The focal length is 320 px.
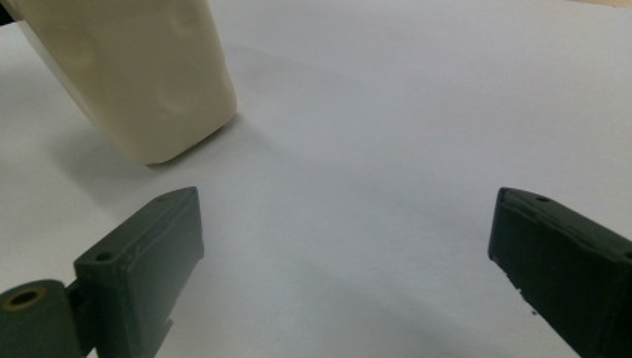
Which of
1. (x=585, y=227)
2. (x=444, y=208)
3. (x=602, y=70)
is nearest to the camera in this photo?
(x=585, y=227)

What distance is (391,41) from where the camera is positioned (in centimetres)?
28.5

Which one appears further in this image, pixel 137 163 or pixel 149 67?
pixel 137 163

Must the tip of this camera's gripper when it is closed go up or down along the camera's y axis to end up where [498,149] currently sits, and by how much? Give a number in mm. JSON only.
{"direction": "up", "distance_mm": 25}

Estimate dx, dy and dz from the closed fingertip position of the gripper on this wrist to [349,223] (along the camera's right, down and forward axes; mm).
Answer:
(8, 13, 48)

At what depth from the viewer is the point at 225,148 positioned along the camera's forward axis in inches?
8.23

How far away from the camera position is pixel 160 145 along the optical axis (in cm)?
18.7

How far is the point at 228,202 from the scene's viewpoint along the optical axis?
0.584 feet

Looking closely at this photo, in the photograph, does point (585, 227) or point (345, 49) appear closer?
point (585, 227)

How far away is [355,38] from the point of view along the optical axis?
0.295 metres

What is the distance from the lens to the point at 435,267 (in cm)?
14.0

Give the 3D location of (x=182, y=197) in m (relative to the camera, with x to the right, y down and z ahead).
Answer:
(-0.036, 0.005, 0.087)

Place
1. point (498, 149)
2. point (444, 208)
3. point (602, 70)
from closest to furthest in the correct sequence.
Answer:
point (444, 208) < point (498, 149) < point (602, 70)

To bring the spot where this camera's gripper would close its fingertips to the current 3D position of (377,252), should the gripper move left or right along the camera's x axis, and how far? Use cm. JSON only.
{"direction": "right", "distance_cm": 2.0}

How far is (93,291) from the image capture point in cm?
5.9

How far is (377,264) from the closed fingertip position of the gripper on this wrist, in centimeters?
4.7

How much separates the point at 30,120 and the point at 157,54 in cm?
17.9

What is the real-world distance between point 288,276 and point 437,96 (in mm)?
160

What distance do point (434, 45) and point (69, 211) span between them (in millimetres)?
290

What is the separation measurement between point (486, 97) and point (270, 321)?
19.5 cm

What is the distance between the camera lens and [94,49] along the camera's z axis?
143 millimetres

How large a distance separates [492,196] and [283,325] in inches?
4.65

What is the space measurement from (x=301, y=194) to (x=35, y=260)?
141 mm

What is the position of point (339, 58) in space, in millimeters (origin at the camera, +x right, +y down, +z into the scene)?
(21, -102, 273)

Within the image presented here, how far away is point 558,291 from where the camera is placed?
0.071m

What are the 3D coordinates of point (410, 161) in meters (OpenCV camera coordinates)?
(0.055, -0.010, 0.184)
